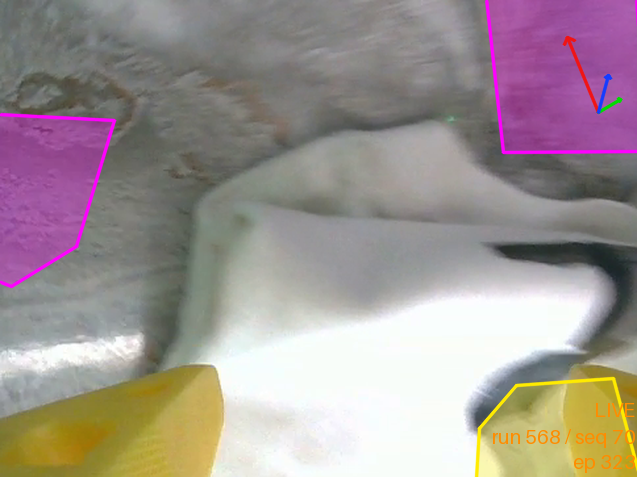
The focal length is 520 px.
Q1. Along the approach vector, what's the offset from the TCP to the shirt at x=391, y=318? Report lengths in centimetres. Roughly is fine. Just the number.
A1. 4

